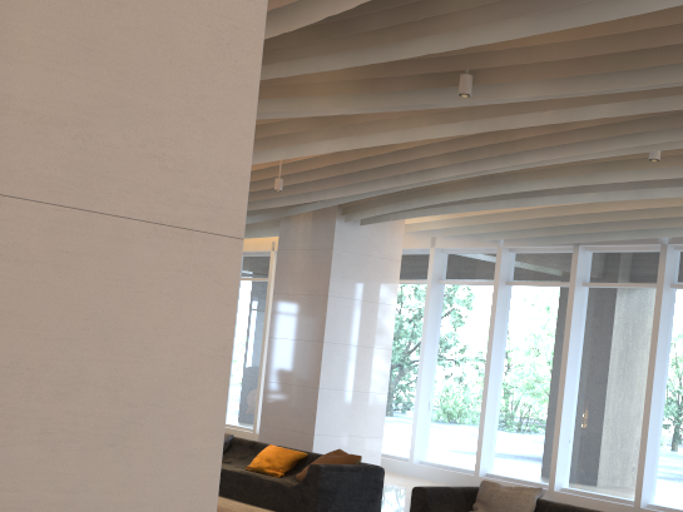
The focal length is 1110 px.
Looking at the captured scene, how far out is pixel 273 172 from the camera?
13487 mm

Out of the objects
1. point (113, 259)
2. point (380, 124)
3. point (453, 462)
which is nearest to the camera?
point (113, 259)

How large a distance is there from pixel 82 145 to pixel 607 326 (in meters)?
13.1

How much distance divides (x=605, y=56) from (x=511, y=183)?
4311 millimetres

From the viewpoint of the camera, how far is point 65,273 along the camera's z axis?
2153 mm

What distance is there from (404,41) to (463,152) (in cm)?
358

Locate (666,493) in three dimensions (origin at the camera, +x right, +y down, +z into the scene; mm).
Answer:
(4036, 2948, 13470)

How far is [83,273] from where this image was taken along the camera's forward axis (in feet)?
7.14

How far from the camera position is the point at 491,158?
1013 cm

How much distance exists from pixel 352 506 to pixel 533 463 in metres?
4.77

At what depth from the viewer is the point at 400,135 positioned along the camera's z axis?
941 centimetres

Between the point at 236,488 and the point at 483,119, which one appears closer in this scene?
the point at 483,119

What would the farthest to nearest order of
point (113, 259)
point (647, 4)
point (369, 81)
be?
1. point (369, 81)
2. point (647, 4)
3. point (113, 259)

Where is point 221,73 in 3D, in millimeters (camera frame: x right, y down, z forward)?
(-250, -378, 2387)

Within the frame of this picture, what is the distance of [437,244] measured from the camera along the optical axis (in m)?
16.9

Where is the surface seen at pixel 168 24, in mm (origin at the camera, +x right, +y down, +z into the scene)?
(-346, -461, 2308)

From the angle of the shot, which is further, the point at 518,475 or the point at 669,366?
the point at 518,475

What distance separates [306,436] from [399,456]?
2.83 meters

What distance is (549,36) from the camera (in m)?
7.09

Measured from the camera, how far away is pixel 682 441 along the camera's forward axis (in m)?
13.4

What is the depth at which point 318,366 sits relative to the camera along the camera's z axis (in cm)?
1483

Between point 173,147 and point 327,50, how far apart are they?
16.8 ft

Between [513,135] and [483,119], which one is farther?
[513,135]
